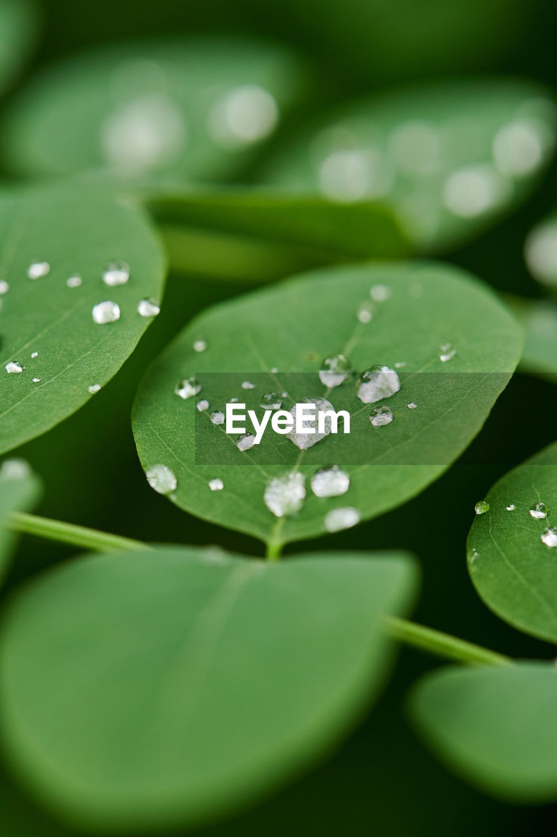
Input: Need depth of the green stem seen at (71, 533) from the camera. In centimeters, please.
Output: 6.0 centimeters
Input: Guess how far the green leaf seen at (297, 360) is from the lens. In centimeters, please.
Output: 6.8 centimeters
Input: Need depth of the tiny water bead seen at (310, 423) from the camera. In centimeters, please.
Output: 6.4 centimeters
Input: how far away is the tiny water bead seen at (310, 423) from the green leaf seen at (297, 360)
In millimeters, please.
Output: 6 millimeters
